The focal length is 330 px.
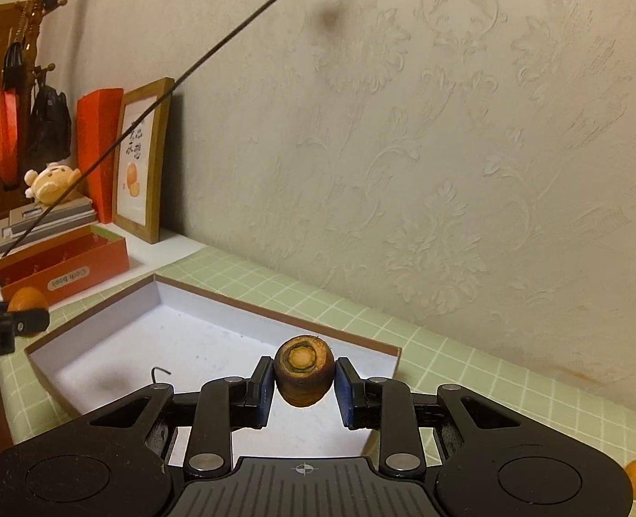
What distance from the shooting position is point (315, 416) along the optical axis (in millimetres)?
276

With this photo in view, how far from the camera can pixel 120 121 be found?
717 mm

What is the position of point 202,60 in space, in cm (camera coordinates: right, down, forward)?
(-14.2, -25.6, 35.7)

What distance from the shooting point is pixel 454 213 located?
379 mm

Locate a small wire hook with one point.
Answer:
[153,374]

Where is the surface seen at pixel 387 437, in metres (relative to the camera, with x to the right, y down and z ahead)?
(0.016, 0.039, 0.065)

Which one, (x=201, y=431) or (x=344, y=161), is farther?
(x=344, y=161)

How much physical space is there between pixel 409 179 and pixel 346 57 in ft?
0.619

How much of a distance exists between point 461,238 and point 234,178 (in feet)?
1.305

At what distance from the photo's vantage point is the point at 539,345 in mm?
345

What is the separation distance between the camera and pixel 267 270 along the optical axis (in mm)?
535

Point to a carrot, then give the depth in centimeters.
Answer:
(303, 370), 13.1 centimeters

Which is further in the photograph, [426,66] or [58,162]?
[58,162]

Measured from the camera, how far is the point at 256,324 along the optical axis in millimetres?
367

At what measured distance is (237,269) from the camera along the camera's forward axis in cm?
53.8

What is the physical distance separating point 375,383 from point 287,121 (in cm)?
46.1

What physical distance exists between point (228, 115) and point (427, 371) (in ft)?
1.689

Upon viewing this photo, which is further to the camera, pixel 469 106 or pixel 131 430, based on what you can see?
pixel 469 106

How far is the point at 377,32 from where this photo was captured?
35.8cm

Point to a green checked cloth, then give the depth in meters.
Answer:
(461, 356), 0.359 meters
